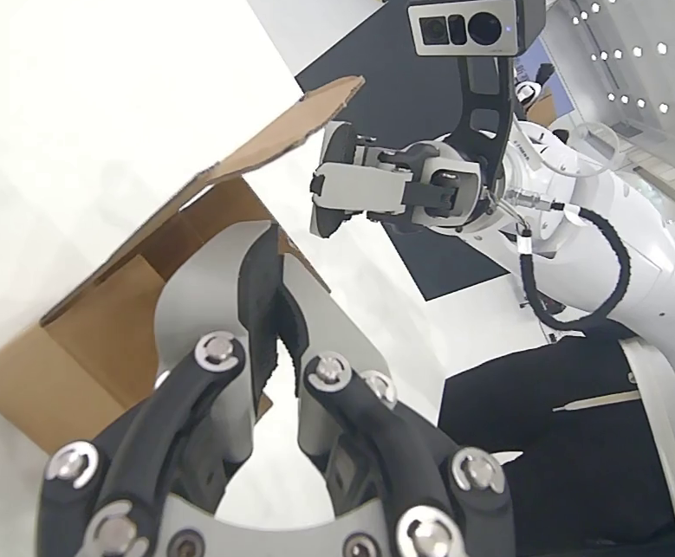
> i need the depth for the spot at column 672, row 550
60.9 centimeters
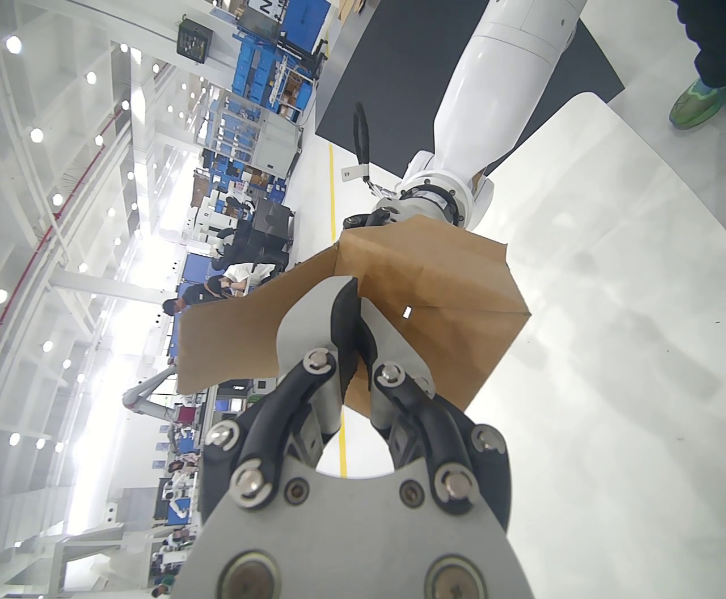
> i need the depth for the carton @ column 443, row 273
12.8 centimeters
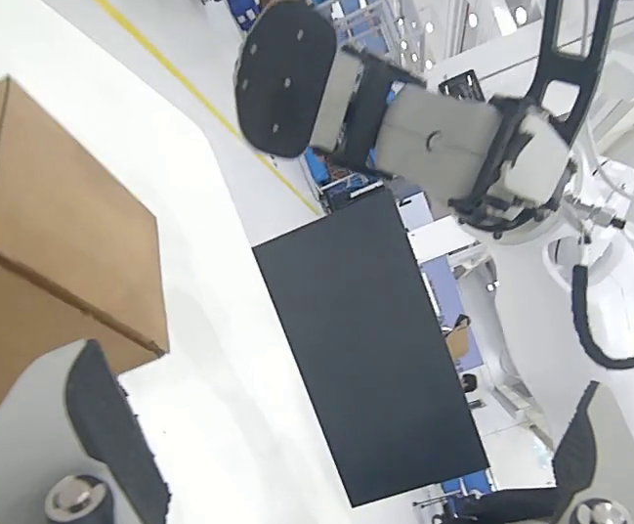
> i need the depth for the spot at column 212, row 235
55.1 centimeters
